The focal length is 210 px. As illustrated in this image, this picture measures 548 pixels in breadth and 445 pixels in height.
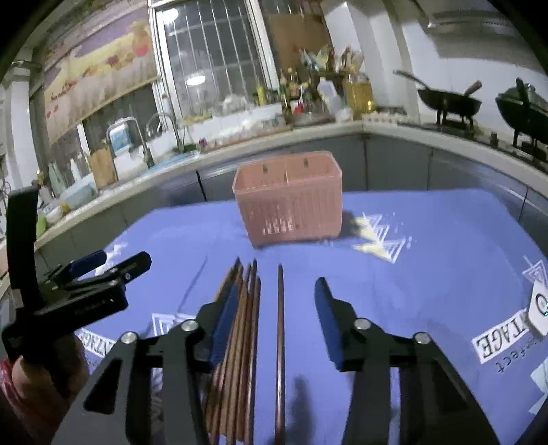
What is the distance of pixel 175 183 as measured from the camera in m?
0.743

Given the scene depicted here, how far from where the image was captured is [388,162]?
76.5 centimetres

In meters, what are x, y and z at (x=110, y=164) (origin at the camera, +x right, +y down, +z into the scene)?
(-1.071, -0.453, 0.993)

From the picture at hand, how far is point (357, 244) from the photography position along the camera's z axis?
31.4cm

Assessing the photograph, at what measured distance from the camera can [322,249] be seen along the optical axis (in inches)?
12.58

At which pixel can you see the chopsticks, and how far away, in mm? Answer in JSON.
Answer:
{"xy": [247, 328], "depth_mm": 225}

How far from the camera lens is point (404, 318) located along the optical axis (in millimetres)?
192

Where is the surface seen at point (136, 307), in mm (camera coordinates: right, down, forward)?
(-230, 121, 277)

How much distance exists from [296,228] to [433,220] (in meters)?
0.267

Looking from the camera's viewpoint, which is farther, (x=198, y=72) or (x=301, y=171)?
(x=198, y=72)

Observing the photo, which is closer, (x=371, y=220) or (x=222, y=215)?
(x=371, y=220)

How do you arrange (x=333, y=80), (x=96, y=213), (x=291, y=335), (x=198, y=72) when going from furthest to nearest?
(x=198, y=72) → (x=333, y=80) → (x=96, y=213) → (x=291, y=335)

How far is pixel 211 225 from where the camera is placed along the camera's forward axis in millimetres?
450

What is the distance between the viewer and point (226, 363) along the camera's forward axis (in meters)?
0.191

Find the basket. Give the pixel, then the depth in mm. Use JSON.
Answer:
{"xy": [291, 202], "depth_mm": 307}

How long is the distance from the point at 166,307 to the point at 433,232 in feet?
1.490

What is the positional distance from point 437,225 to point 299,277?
0.911 ft

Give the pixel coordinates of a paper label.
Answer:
(540,308)

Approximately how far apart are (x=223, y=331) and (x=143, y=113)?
1.527m

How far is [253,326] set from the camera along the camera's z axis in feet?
0.751
